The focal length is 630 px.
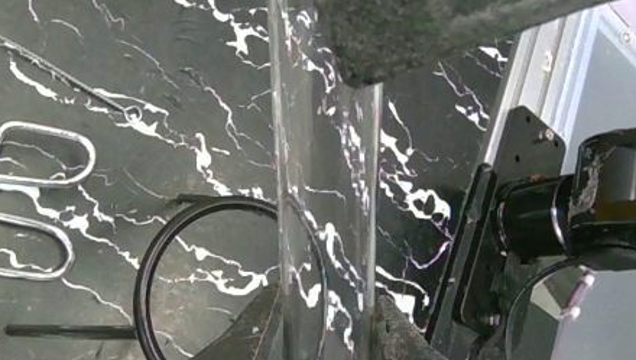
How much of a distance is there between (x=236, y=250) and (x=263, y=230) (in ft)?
0.07

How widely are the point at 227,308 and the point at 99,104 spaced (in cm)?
13.5

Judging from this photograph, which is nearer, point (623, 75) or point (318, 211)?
point (318, 211)

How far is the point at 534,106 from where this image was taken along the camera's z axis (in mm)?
555

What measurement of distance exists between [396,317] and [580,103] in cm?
53.8

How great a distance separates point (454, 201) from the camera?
1.580 ft

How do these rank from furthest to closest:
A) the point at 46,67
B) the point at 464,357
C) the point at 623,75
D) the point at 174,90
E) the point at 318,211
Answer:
the point at 623,75 > the point at 464,357 > the point at 174,90 > the point at 46,67 > the point at 318,211

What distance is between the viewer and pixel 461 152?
49.5 cm

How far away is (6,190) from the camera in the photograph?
0.32 m

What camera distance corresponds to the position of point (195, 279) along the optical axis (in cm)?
35.9

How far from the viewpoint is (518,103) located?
0.54 meters

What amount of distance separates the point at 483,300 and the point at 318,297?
38.5 cm

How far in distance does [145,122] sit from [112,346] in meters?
0.12

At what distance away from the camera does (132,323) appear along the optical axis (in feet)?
1.10

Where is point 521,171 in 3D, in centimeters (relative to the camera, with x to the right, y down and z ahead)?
(17.0, -0.7, 52.0)

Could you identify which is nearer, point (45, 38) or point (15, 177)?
point (15, 177)

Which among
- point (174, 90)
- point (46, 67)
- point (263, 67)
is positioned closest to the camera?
point (46, 67)

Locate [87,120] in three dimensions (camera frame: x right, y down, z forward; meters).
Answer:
(-0.124, -0.031, 0.344)

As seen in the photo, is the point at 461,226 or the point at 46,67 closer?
the point at 46,67

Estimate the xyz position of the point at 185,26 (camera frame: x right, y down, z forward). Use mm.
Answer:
(-79, -91, 386)

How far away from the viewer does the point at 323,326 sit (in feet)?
0.38

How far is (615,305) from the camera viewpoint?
0.57m

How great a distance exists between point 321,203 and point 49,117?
0.890 feet
